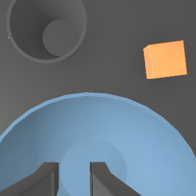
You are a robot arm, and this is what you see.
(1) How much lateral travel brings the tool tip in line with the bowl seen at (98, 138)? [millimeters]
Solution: Should be 19 millimeters right.
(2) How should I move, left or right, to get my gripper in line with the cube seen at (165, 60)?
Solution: For the cube seen at (165, 60), it's right.
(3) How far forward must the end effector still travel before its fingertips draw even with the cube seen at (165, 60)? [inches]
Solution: About 3.8 inches along the axis.
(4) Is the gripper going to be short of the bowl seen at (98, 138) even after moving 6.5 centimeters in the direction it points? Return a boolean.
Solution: True
